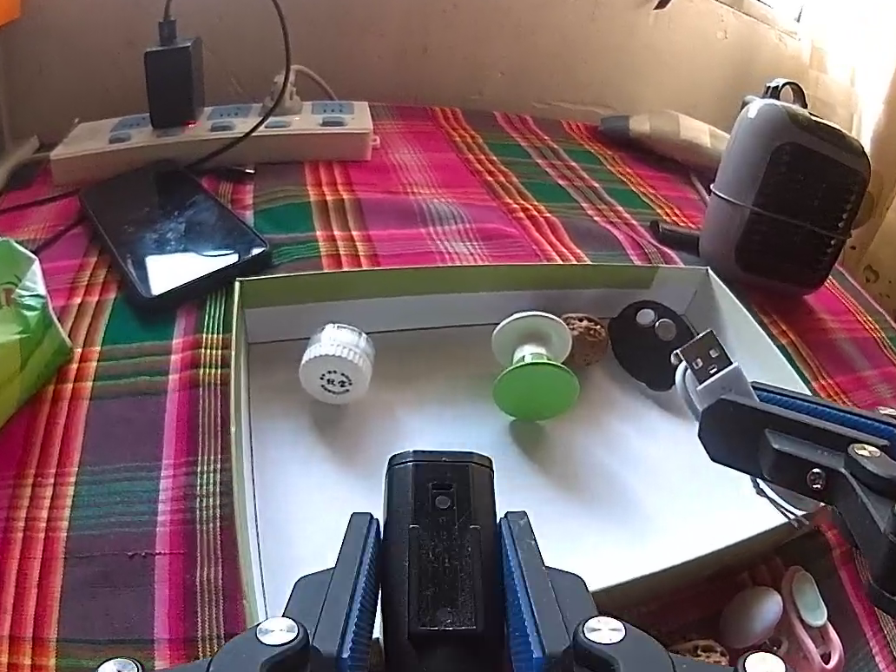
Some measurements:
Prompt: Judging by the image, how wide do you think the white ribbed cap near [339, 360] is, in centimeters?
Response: 2.6 cm

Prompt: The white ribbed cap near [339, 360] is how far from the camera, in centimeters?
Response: 18.9 cm

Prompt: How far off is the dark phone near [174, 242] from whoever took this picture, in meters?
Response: 0.256 m

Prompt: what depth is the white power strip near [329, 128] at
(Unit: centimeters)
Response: 34.5 cm

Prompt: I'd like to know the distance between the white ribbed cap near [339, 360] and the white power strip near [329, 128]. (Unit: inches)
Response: 9.4 in

